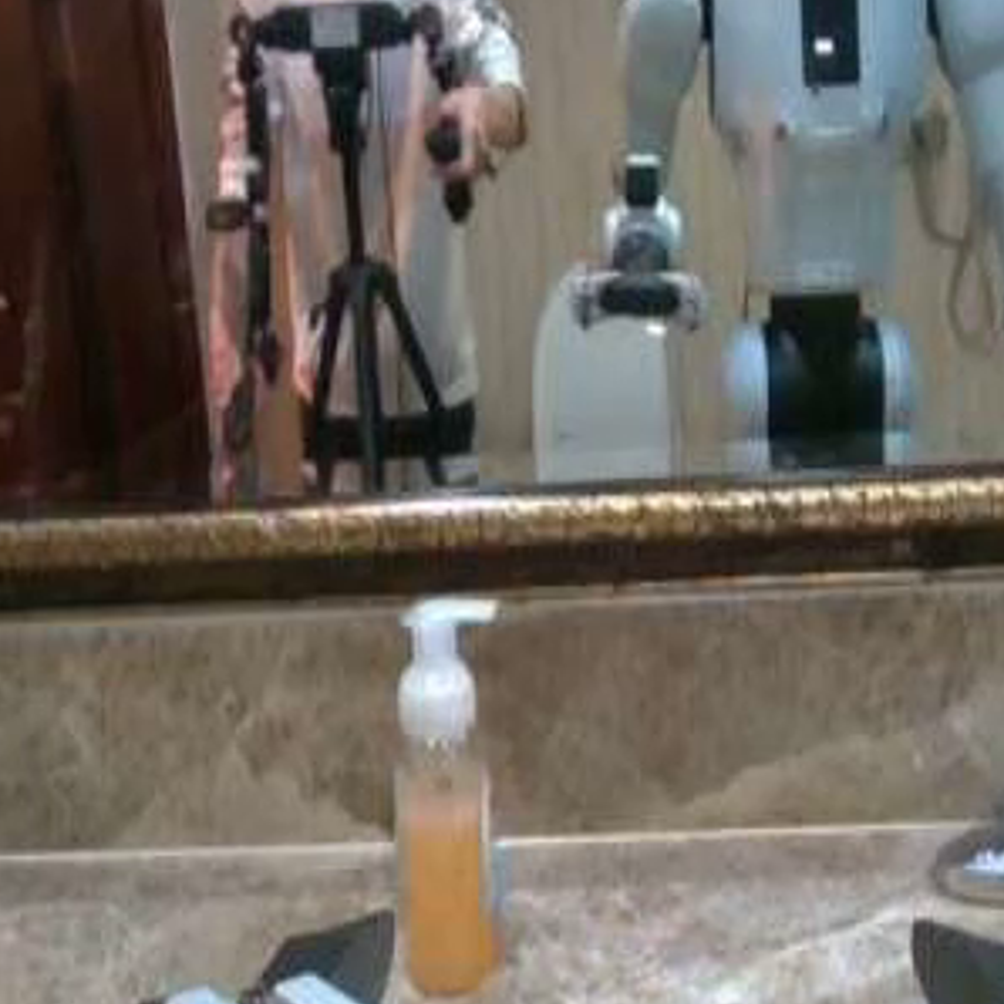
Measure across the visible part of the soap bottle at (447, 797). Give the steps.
Real size ≈ 4.9 cm
Opposite edges: (395, 799), (486, 797)
Apparent size = sqrt((486 - 395)^2 + (799 - 797)^2) = 91 px
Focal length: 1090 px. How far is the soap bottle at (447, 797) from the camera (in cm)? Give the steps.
Distance = focal length * real size / apparent size = 1090 * 4.9 / 91 = 58.7 cm
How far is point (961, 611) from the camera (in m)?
0.679
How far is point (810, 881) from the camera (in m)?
0.661
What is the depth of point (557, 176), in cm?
262.8
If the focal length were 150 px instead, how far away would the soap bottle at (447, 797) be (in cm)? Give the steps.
Distance = focal length * real size / apparent size = 150 * 4.9 / 91 = 8.1 cm
